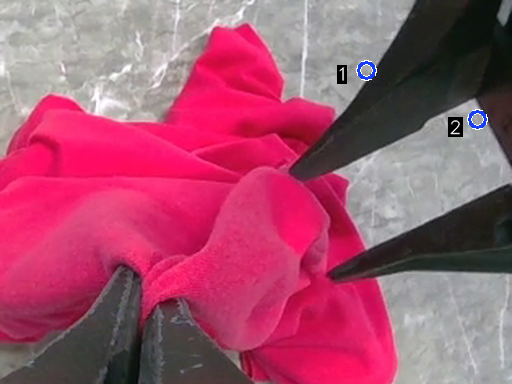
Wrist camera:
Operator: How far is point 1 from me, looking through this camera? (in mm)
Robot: Around 512 mm.
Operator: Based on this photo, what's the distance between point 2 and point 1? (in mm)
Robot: Around 135 mm.
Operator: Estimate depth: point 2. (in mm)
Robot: Around 588 mm.
